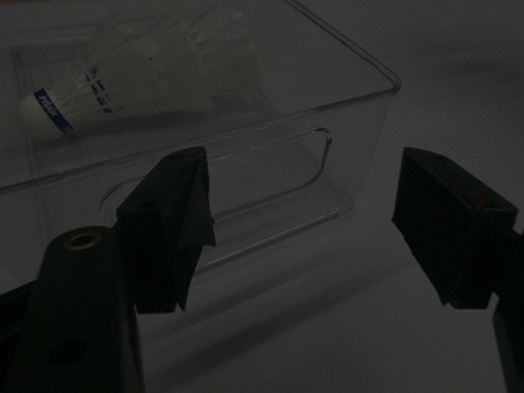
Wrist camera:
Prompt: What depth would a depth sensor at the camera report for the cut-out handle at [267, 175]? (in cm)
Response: 21.3 cm

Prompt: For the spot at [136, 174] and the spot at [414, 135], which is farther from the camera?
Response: The spot at [414, 135]

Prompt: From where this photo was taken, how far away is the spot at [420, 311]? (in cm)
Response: 16.1 cm

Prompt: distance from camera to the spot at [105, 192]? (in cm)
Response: 11.0 cm

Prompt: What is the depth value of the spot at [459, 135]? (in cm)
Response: 25.2 cm

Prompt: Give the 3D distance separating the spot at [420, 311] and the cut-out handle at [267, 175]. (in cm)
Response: 11.0 cm

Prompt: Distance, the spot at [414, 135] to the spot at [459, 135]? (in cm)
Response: 3.5 cm

